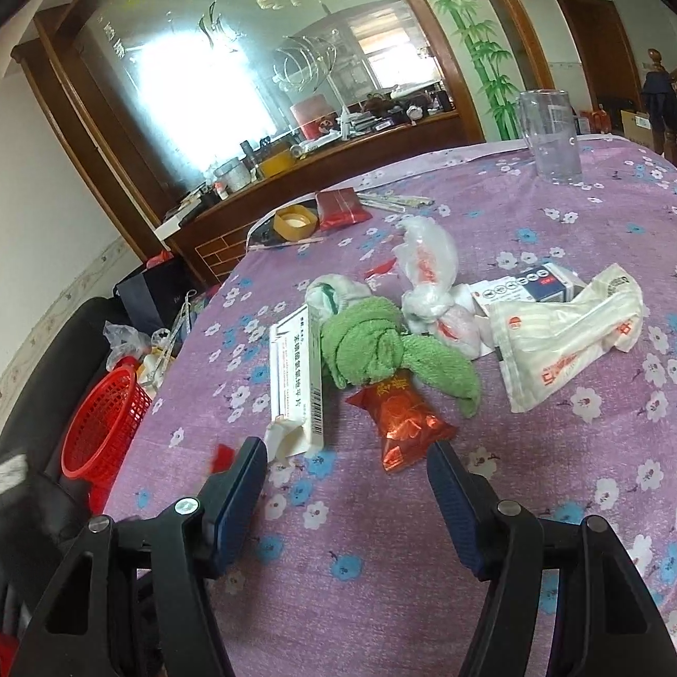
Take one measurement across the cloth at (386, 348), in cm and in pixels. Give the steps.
Real size ≈ 10.7 cm
Edge pixels: (320, 333), (473, 368)
Size in the image = √((473 - 320)² + (368 - 333)²) = 157 px
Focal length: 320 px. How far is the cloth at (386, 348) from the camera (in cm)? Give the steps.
Depth = focal length · real size / size in the image = 320 · 10.7 / 157 = 21.8 cm
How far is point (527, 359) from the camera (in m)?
0.171
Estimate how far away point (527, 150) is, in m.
0.462
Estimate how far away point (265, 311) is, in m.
0.407
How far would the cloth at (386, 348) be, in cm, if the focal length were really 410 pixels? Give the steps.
Depth = focal length · real size / size in the image = 410 · 10.7 / 157 = 27.9 cm
